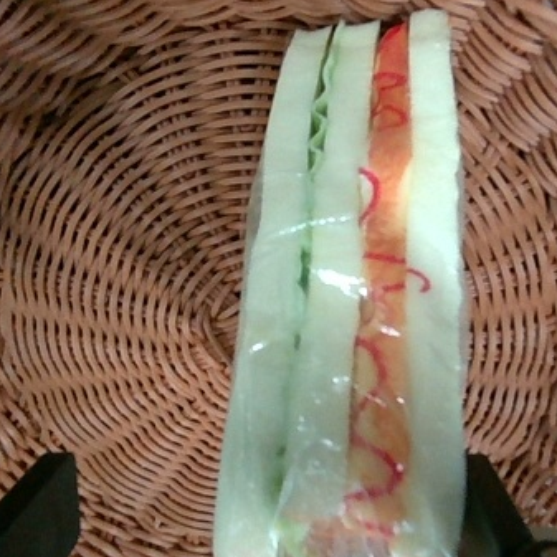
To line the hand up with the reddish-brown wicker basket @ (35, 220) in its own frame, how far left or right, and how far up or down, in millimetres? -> You'd move 92 mm to the left and 54 mm up.
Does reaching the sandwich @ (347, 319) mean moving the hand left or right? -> Right, as far as I can tell.
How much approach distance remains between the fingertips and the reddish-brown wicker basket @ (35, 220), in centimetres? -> The reddish-brown wicker basket @ (35, 220): 8.4 cm.
